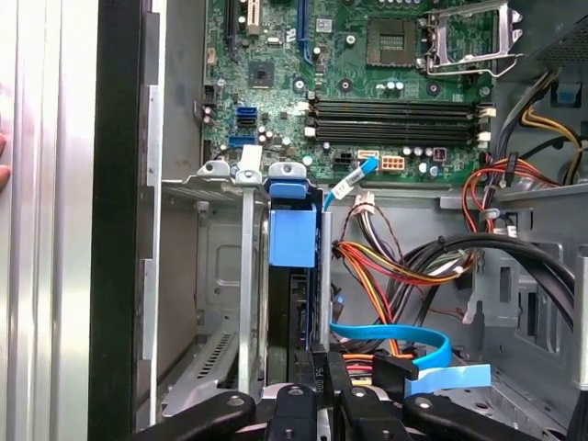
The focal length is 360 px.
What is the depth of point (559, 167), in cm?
31.4
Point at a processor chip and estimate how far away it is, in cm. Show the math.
Position in the image: (390, 37)
Edge pixels: (368, 41), (415, 44)
Apparent span = sqrt((415 - 368)^2 + (44 - 41)^2) = 47 px
True span ≈ 4.0 cm
Depth = focal length * true span / apparent span = 360 * 4.0 / 47 = 30.6 cm
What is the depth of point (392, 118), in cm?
30.0
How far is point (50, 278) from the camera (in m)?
0.33
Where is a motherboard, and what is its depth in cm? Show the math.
Position in the image: (323, 83)
Edge pixels: (204, 92), (491, 92)
Apparent span = 491 - 204 = 287 px
True span ≈ 24.0 cm
Depth = focal length * true span / apparent span = 360 * 24.0 / 287 = 30.1 cm
